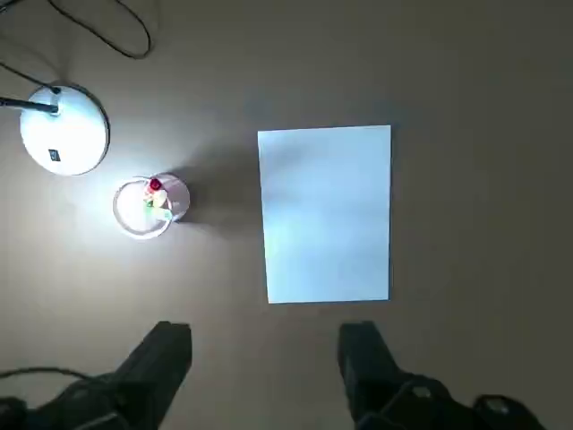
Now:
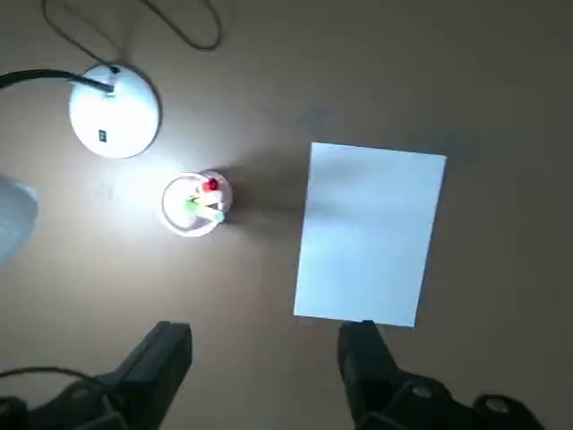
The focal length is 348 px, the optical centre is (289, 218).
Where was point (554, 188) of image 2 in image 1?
[504, 142]
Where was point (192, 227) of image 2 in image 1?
[149, 229]
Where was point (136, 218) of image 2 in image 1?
[102, 230]
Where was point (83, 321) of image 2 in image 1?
[68, 337]
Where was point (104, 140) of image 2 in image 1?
[57, 159]
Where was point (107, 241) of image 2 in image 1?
[78, 256]
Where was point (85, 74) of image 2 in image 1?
[30, 99]
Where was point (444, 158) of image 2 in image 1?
[388, 127]
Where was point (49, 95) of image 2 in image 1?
[0, 124]
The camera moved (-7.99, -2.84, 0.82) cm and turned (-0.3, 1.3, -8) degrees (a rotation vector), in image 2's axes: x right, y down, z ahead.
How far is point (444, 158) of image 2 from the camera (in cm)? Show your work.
Match in image 1: (388, 127)
Lens distortion: small
Corrected for the turn = (388, 127) rotated by (0.3, -1.3, 8) degrees = (391, 140)
Shift in x = 391 − 444 = -53 px
Pixels from centre = 391 − 289 = 102 px
Depth = (focal length × move right − pixels from centre × move ahead) ÷ shift = (348 × (-7.99) − 102 × 0.82) ÷ (-53) = (-2780.52 − 83.64) ÷ (-53) = -2864.16 ÷ (-53) = 54.0 cm
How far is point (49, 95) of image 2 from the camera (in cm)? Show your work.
Match in image 1: (0, 124)
Lens distortion: small
Corrected for the turn = (0, 124) rotated by (0.3, -1.3, 8) degrees = (2, 80)
Shift in x = 2 − 49 = -47 px
Pixels from centre = 2 − 289 = -287 px
Depth = (focal length × move right − pixels from centre × move ahead) ÷ shift = (348 × (-7.99) − (-287) × 0.82) ÷ (-47) = (-2780.52 − (-235.34)) ÷ (-47) = -2545.18 ÷ (-47) = 54.2 cm
